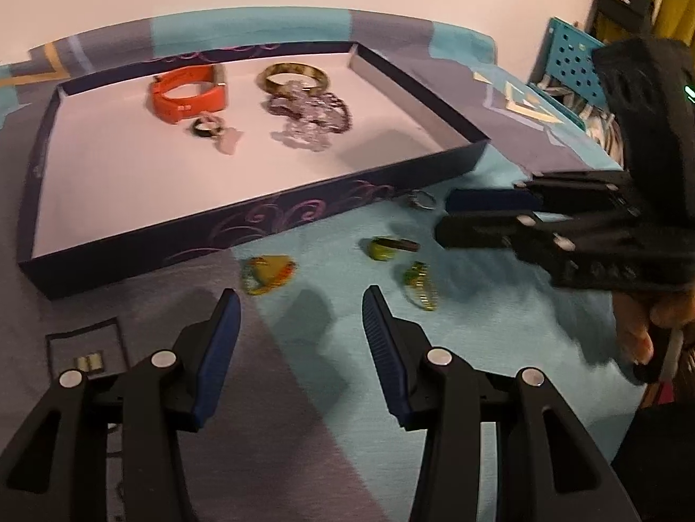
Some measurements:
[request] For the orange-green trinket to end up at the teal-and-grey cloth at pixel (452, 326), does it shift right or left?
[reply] right
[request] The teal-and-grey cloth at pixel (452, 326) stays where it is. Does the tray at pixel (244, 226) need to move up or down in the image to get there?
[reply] down
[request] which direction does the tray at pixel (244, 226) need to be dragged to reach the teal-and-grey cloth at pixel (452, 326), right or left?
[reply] right
